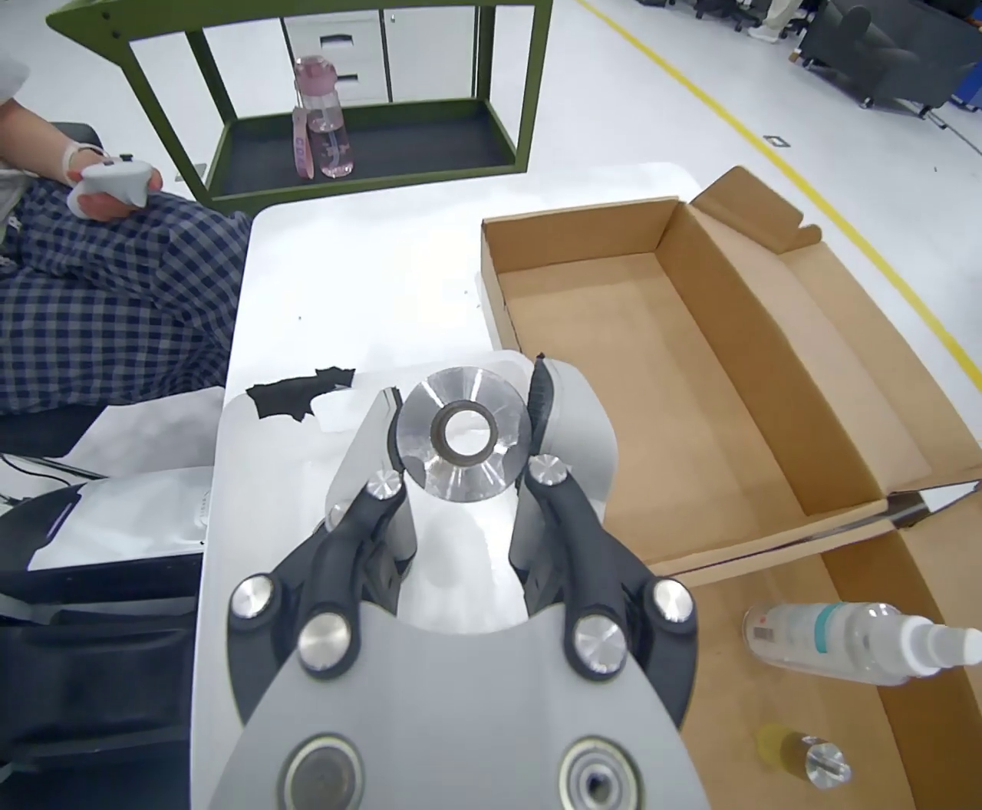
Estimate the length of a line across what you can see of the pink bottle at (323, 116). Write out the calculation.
Physical span ≈ 7.7 cm
Edges: (306, 119), (342, 113)
Span in pixels = √((342 − 306)² + (119 − 113)²) = 36 px
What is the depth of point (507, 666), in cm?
5.5
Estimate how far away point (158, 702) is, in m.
0.454
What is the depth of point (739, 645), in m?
0.237
